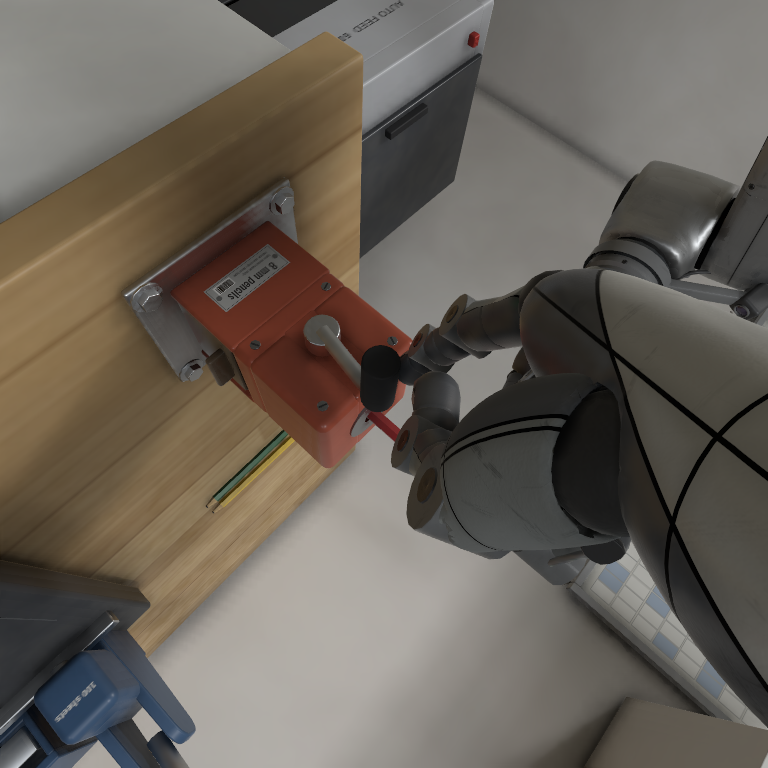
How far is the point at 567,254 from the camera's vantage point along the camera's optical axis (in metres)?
1.10

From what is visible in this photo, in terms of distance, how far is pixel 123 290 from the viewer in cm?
25.8

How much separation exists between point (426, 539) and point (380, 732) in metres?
0.27

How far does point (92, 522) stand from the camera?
38.5cm

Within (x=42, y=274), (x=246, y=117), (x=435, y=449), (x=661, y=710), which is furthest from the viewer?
(x=661, y=710)

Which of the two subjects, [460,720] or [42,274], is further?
[460,720]

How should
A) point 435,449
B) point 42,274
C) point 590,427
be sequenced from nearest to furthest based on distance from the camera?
point 590,427
point 435,449
point 42,274

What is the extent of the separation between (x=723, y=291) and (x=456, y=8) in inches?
22.48

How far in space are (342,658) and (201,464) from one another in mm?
454

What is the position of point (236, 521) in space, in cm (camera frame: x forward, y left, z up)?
(64.8, 18.0, -16.8)

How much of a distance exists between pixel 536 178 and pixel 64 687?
1201 mm

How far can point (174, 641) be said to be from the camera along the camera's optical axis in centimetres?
76.1

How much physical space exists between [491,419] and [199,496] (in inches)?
18.33

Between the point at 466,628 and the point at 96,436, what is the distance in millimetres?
647

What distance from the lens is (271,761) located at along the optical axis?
2.321ft

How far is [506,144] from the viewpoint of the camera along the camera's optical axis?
122.9cm

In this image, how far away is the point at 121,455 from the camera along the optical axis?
1.168 feet

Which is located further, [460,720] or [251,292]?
[460,720]

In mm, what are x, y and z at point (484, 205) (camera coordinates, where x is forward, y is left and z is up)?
(1146, -217, 386)

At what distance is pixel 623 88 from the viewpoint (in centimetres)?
107.0

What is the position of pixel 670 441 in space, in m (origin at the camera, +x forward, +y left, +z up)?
(0.067, -0.036, -0.007)

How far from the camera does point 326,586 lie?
2.636 ft
